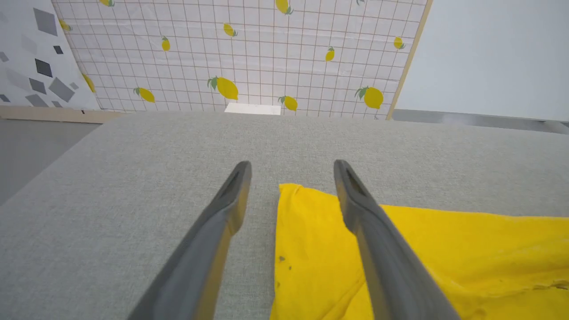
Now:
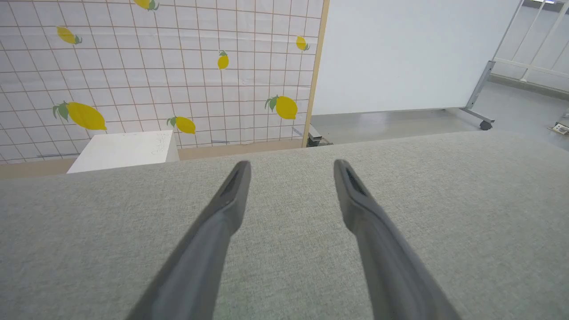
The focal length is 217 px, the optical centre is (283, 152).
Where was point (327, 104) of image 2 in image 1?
[412, 100]
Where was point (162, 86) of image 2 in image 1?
[281, 71]
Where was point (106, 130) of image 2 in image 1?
[237, 100]
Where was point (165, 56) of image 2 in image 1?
[288, 49]
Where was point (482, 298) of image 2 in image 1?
[500, 191]
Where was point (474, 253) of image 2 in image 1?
[504, 178]
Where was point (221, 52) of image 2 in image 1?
[330, 48]
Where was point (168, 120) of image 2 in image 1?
[279, 98]
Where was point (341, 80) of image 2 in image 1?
[429, 78]
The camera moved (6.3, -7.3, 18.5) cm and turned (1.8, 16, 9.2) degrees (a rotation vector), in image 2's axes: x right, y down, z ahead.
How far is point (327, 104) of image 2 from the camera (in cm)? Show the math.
Match in image 1: (412, 100)
Lens distortion: small
With the camera's turn undone = (412, 100) rotated by (-1.8, -16, -9.2) degrees = (332, 99)
Parallax in x = 332 - 327 = 5 px, too small to triangulate
Depth ~ 102.6 cm
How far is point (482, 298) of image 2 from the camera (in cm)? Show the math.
Match in image 1: (500, 191)
Lens distortion: too large to triangulate
Depth ~ 12.9 cm
